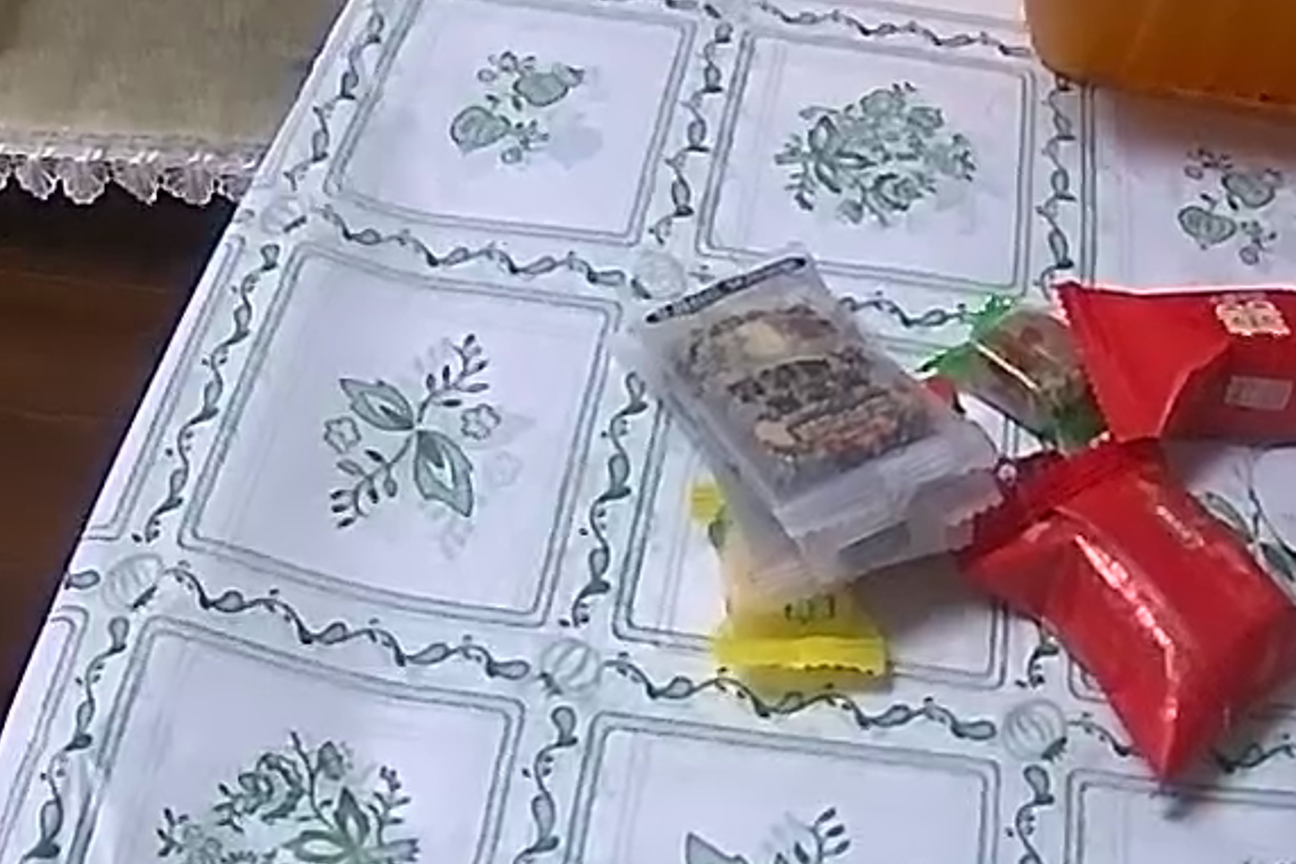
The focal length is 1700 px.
Of two statements, 'the small red packet at pixel (1154, 597) is left of the centre' and 'the small red packet at pixel (1154, 597) is right of the centre', which is true, the first or the second? Answer: The second.
If the robot turns its camera a little to the left, does the small red packet at pixel (1154, 597) move toward the middle of the view? Answer: No.
